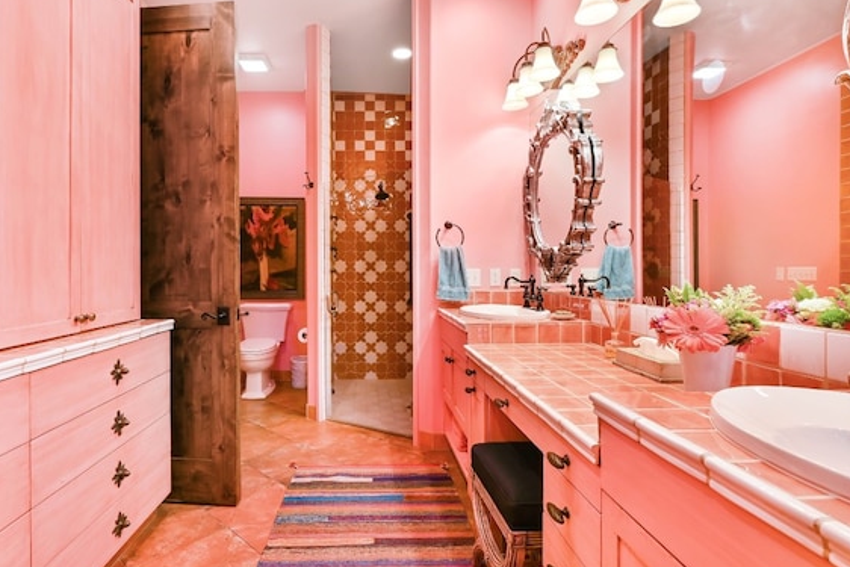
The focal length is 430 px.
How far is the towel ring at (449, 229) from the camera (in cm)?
281.8
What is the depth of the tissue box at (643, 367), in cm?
131.2
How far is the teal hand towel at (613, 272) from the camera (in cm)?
185.4
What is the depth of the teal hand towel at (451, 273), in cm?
271.1
